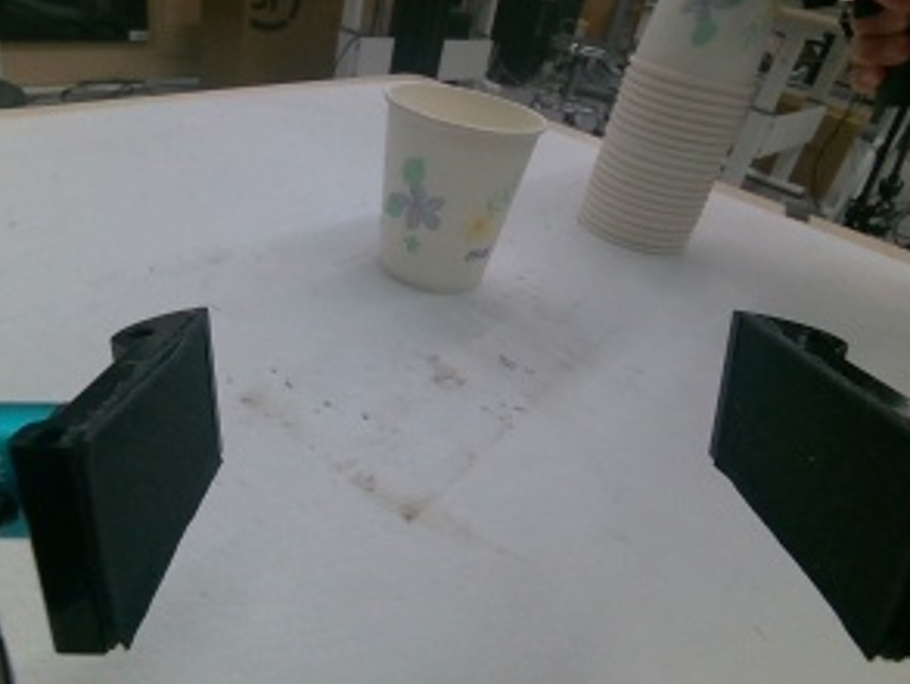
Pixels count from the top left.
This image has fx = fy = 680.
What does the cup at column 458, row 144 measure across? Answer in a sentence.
The width of the cup at column 458, row 144 is 0.06 metres.
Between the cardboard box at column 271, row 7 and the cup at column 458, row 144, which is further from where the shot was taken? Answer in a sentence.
In terms of distance to the camera, between the cup at column 458, row 144 and the cardboard box at column 271, row 7 the larger belongs to the cardboard box.
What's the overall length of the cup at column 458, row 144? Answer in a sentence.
Tip to tip, the cup at column 458, row 144 measures about 0.10 metres.
